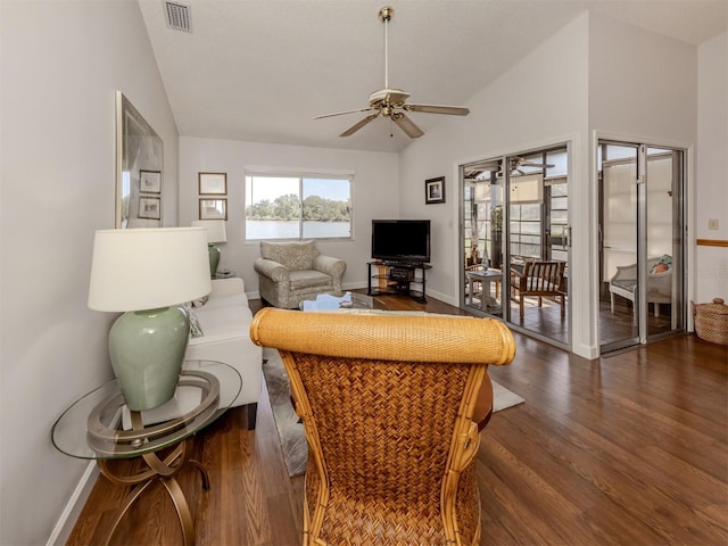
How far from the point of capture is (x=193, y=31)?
300 cm

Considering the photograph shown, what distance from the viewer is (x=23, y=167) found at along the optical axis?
1.16 metres

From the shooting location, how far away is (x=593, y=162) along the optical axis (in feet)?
9.66

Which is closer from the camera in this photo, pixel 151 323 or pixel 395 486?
pixel 395 486

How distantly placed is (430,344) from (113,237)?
1116mm

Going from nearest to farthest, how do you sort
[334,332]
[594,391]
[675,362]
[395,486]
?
[334,332] → [395,486] → [594,391] → [675,362]

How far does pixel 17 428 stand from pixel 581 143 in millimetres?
3757

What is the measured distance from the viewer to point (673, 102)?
332cm

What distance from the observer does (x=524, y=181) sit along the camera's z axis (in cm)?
367

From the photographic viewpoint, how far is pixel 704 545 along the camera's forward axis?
4.30 ft

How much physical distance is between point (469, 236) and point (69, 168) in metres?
4.07

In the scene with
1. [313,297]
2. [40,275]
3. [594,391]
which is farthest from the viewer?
[313,297]

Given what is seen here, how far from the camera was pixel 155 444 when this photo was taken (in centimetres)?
117

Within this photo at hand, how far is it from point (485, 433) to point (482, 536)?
688mm

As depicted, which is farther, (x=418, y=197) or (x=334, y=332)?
(x=418, y=197)

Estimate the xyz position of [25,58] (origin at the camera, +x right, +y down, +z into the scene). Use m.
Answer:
(-1.12, -0.71, 1.19)

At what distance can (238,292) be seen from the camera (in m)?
3.70

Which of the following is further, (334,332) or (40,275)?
(40,275)

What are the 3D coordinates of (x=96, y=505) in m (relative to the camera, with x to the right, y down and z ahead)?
(-1.14, 0.99, 1.53)

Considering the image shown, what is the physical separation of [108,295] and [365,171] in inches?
208

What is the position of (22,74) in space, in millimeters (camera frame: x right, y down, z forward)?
(-1112, -646, 1167)

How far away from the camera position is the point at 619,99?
3029 millimetres

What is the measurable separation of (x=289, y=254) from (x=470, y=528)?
4409mm
